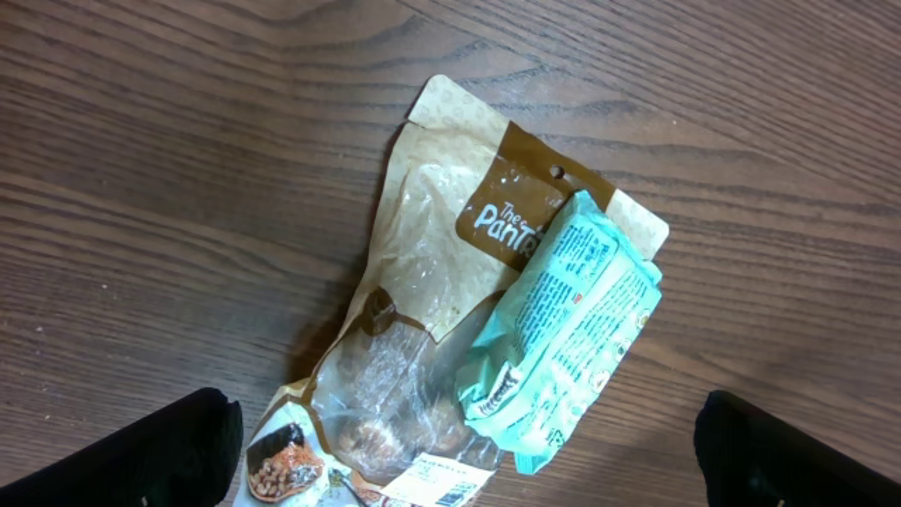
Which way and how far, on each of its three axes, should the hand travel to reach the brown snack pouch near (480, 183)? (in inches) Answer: 0.5in to the right; 0.3in up; 5.4in forward
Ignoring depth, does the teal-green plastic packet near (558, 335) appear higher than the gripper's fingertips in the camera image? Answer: yes
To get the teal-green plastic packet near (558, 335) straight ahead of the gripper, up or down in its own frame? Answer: down
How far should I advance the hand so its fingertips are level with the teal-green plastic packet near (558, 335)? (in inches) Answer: 4.1in
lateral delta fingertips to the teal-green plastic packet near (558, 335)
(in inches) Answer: 2.0in to the right
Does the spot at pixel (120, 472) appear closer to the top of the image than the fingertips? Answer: no
